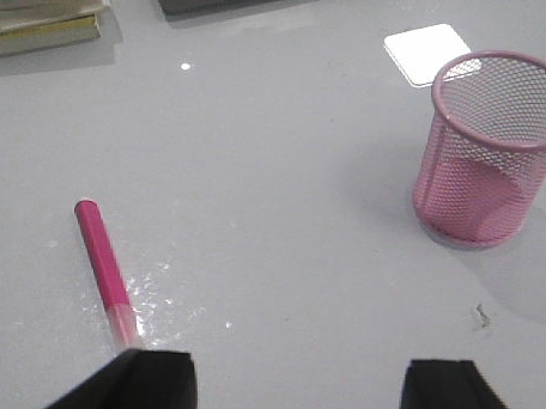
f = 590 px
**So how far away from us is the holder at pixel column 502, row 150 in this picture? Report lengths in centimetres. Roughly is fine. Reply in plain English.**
Measured from the camera, the holder at pixel column 502, row 150 is 33 cm away.

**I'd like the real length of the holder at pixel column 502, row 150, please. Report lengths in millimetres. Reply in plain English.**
The physical length of the holder at pixel column 502, row 150 comes to roughly 124 mm.

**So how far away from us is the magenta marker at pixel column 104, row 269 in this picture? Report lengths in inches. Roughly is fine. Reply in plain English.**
The z-distance from the camera to the magenta marker at pixel column 104, row 269 is 15 in.

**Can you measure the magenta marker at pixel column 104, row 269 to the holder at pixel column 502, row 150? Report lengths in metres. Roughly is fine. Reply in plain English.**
The distance of the magenta marker at pixel column 104, row 269 from the holder at pixel column 502, row 150 is about 0.25 m.

